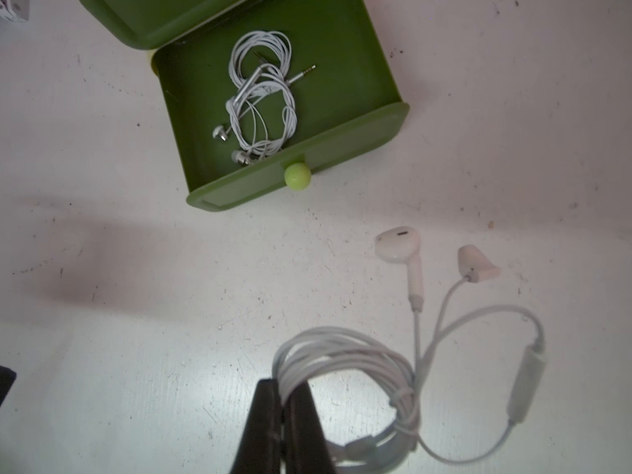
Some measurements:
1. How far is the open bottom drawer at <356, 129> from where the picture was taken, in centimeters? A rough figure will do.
~22 cm.
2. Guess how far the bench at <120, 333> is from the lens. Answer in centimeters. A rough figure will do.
~30 cm.
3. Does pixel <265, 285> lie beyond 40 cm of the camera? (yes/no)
No.
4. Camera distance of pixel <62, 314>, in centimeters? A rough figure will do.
~31 cm.
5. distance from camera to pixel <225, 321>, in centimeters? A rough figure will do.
~28 cm.
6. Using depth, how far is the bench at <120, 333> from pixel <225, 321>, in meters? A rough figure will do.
~0.13 m.
